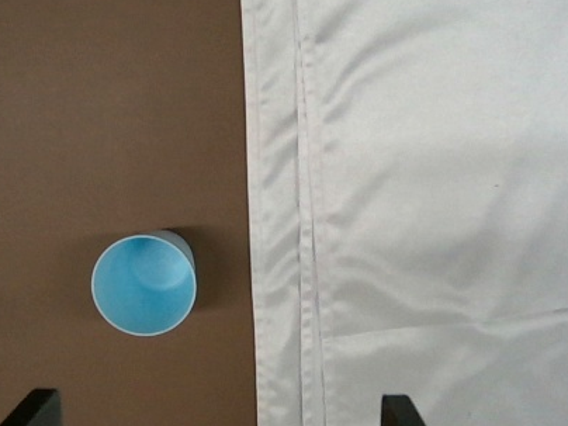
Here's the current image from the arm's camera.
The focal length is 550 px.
Input: how far is the blue cup off the gripper centerline, left or right?
Output: 8.9 centimeters to the left
Input: how far left-right is the cloth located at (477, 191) relative to the hand
Output: 20.2 centimeters to the right
Input: Does the robot need to move its hand up or down, as its camera sees things, to point at the cloth?
Output: up
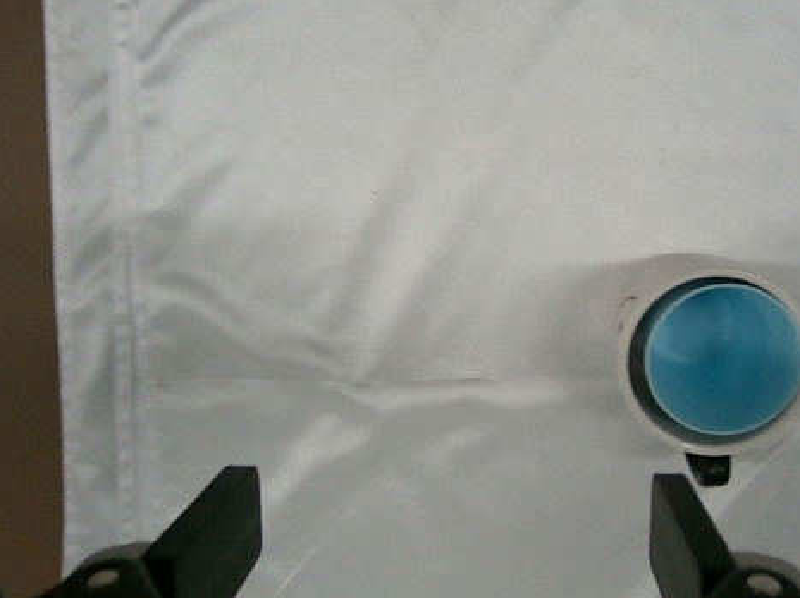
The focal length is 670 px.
Input: how far is the cup located at (726, 358) off the gripper centerline, left or right?
Output: 11.9 centimeters to the right
Input: how far left-right is the mug located at (713, 275) relative to the hand
Output: 11.3 centimeters to the right
Input: Does the robot need to move its hand up or down, as its camera sees things, to point at the mug located at (713, 275)?
Output: up
